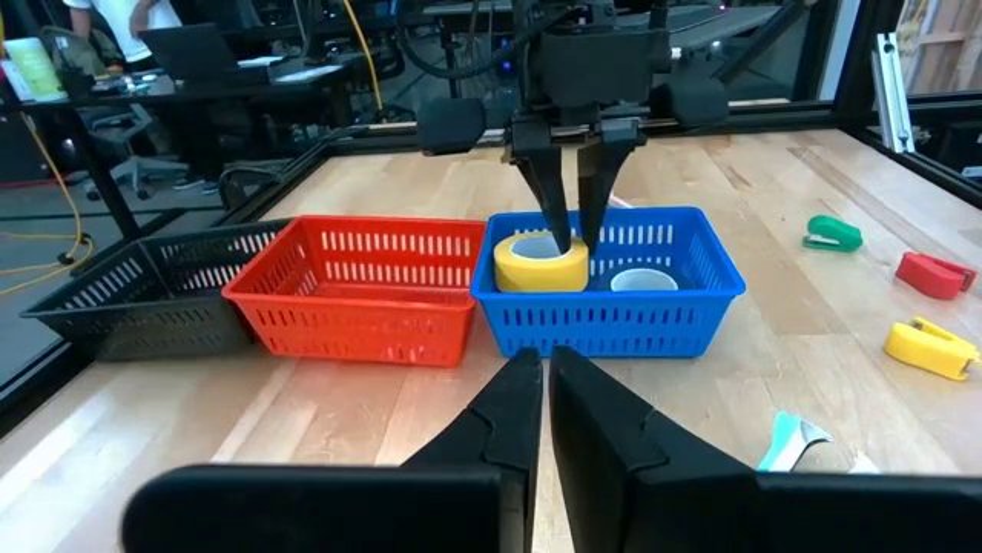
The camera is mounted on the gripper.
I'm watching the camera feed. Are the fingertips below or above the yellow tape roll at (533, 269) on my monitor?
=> below
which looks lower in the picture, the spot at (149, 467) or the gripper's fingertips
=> the spot at (149, 467)
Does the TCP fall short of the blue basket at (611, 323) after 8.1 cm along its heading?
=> yes
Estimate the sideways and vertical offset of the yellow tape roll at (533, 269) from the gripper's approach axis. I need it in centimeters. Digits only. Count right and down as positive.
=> (1.4, 4.8)
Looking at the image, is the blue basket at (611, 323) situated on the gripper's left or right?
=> right
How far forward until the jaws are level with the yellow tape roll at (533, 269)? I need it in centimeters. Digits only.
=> 21.3
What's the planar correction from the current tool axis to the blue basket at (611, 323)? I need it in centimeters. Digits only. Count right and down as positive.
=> (5.7, 6.7)
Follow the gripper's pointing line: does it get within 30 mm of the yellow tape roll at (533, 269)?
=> no
